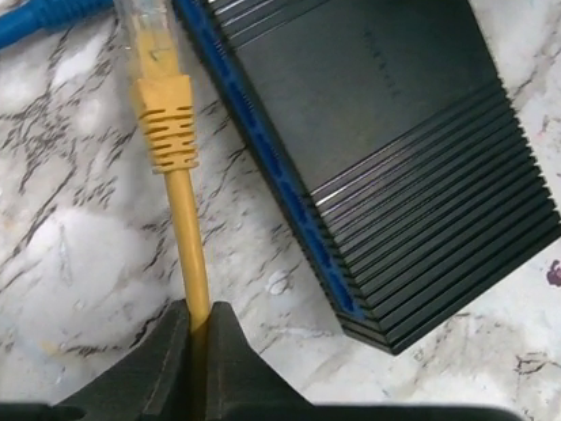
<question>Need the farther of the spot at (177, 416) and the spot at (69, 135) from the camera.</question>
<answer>The spot at (69, 135)</answer>
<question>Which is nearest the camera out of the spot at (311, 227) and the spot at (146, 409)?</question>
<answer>The spot at (146, 409)</answer>
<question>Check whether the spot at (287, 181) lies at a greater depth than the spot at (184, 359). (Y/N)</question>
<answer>Y</answer>
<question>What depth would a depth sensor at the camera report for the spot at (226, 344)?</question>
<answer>0.106 meters</answer>
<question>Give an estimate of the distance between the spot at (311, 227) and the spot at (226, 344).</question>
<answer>0.048 meters</answer>
